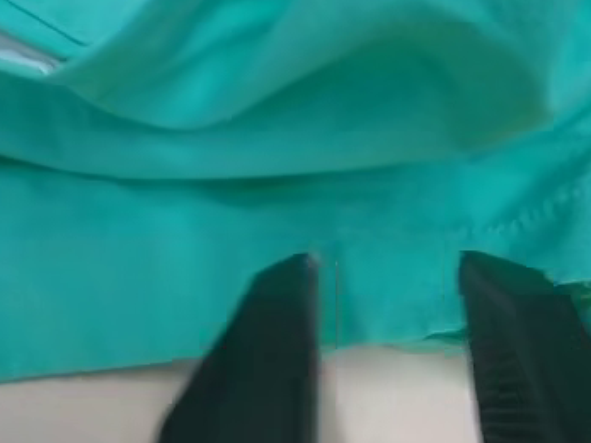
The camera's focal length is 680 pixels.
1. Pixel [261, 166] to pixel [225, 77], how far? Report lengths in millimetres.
18 mm
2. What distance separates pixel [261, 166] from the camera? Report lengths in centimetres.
12.3 cm
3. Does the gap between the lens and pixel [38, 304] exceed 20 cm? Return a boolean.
False
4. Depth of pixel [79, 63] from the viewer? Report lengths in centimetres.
10.8 cm
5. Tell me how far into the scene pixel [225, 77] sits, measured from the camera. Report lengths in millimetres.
112 mm
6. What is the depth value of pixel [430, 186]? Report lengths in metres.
0.138 m
